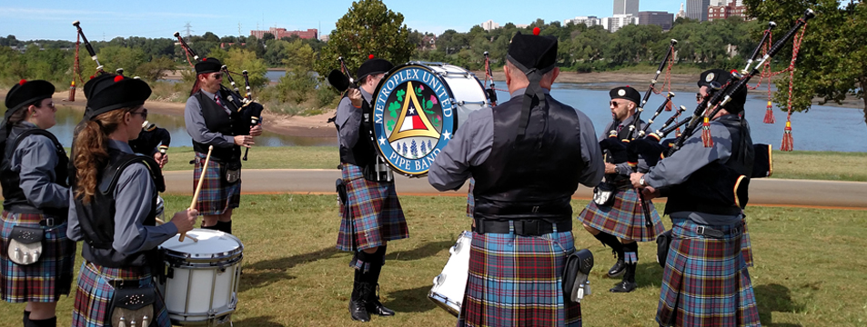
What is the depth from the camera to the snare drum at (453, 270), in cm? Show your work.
Edge pixels: (465, 230), (443, 309)
True size across the view ≈ 36.3 cm
Size in pixels = sqrt((465 - 443)^2 + (309 - 230)^2) = 82 px
Focal length ≈ 670 px
Depth = focal length * true size / size in pixels = 670 * 36.3 / 82 = 296.6 cm
